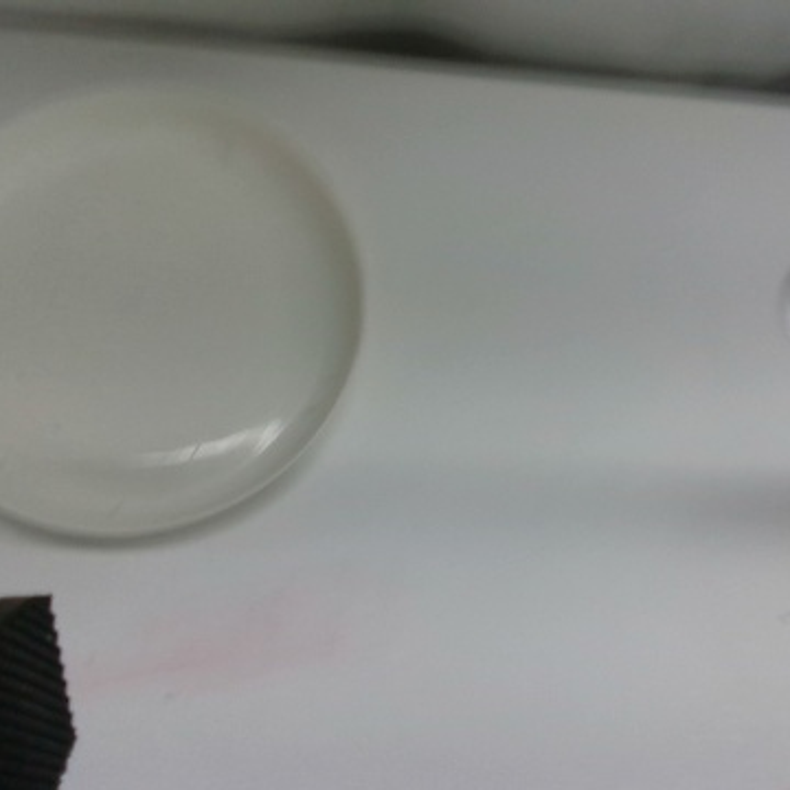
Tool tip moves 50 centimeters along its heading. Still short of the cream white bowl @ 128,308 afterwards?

No

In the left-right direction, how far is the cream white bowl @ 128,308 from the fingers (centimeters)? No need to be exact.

Roughly 14 centimeters to the left.

